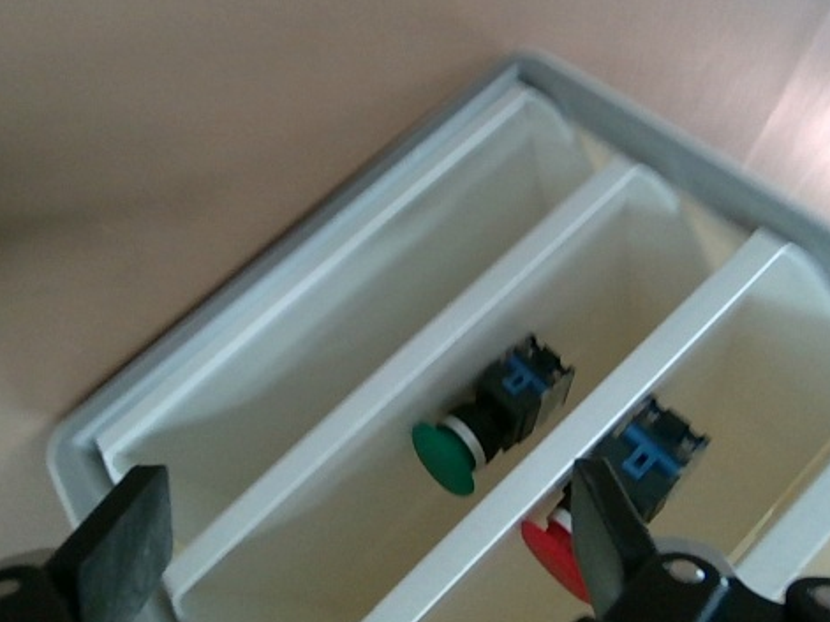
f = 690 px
Pointing the fingers straight at the red-capped button @ column 552, row 550 calls for a shift of 2.4 in right and 2.7 in down.
For the fingertips to be even with the red-capped button @ column 552, row 550, the arm must advance 3.3 in.
In this image, the depth of the green-capped button @ column 459, row 453 is roughly 11.9 in.
In the photo, the green-capped button @ column 459, row 453 is found to the right of the gripper.
